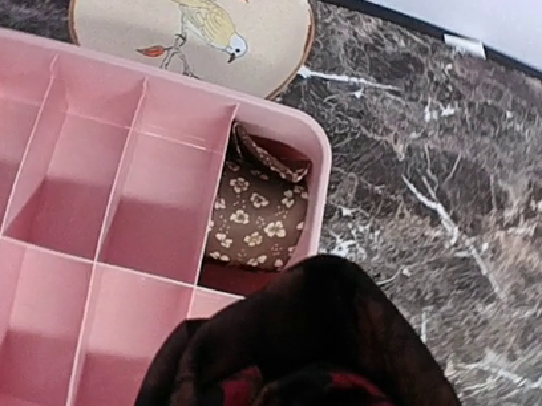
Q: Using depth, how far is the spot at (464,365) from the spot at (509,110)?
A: 28.8 centimetres.
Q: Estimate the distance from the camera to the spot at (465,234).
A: 40.8 centimetres.
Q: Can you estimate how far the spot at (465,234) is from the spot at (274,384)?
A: 37.6 centimetres.
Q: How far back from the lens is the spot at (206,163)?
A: 33.4 centimetres.
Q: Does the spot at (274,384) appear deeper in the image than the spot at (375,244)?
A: Nope.
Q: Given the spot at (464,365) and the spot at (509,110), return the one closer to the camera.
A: The spot at (464,365).
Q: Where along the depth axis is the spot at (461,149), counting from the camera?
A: 42.8 centimetres.
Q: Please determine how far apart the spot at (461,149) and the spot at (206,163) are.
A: 25.7 centimetres.
